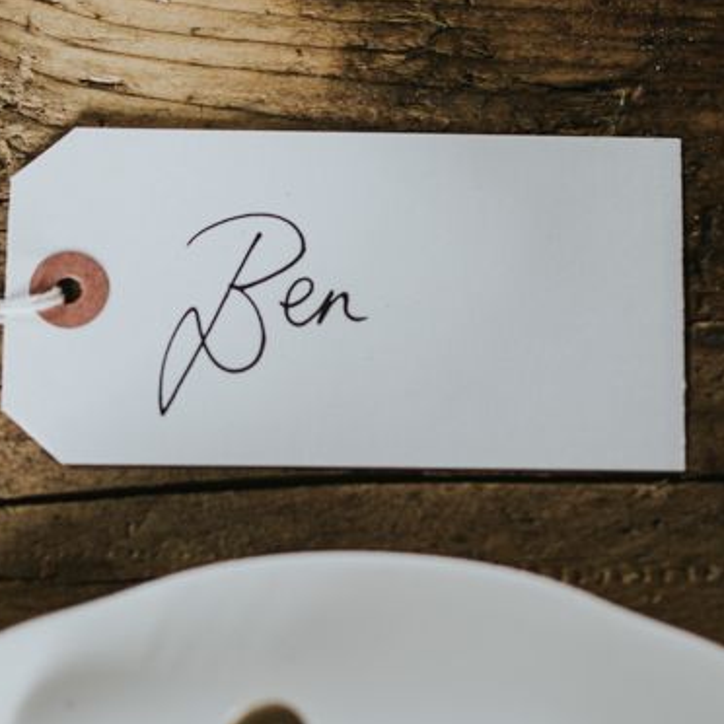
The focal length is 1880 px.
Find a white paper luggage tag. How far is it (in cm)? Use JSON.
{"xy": [353, 300], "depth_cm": 33.6}
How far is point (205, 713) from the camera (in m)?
0.30
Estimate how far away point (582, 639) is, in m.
0.30
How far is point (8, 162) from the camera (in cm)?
33.9
